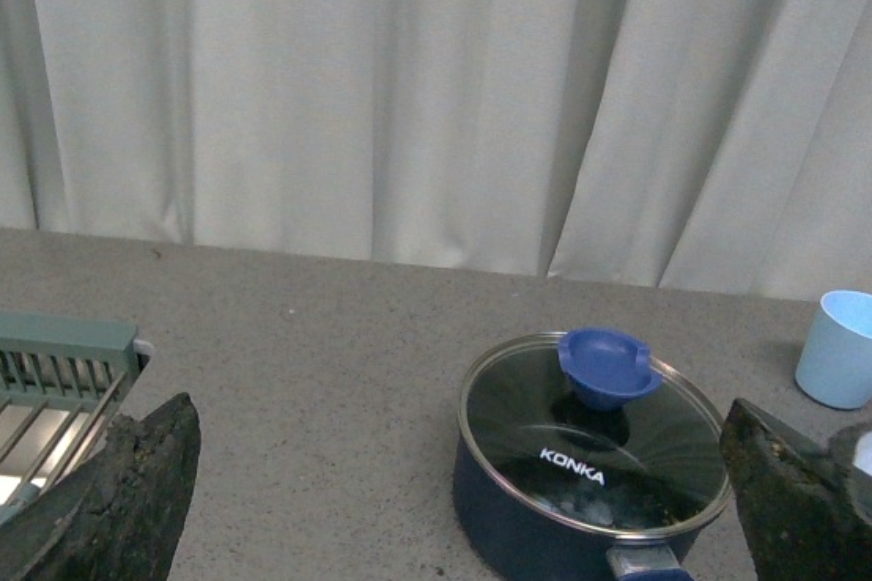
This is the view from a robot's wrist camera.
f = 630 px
jaw tip to the pot at [524, 537] distance:
0.28m
